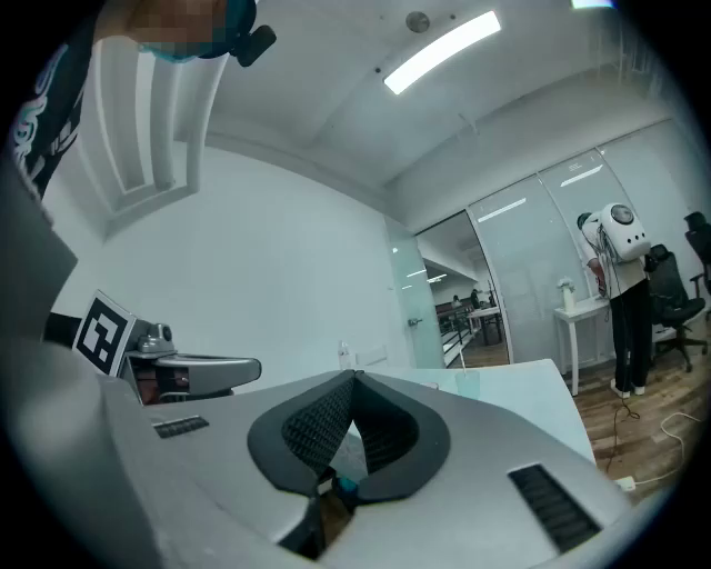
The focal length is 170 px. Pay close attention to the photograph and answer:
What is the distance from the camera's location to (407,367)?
160.3 cm

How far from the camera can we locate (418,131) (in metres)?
1.784

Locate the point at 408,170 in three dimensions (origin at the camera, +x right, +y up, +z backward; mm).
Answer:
(938, 2024, -2625)

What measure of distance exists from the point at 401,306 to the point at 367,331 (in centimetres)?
63.7

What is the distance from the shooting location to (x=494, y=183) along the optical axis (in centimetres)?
165.4

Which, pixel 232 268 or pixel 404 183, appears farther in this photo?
pixel 404 183

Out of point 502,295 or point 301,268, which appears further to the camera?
point 502,295

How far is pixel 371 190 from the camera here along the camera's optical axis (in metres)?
2.599

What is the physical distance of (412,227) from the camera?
8.522ft

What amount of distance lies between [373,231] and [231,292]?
5.142 feet

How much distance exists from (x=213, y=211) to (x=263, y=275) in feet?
1.758

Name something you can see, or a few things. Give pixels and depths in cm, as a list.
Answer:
- cup (467, 383): 42.0 cm

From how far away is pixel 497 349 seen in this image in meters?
2.685

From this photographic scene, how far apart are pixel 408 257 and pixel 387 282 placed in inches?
23.68

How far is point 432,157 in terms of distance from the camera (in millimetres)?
2268

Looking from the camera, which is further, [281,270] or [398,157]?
[398,157]

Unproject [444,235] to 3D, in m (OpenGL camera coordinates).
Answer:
(1.404, 0.760, -2.427)

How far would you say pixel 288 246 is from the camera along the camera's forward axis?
1.135 metres
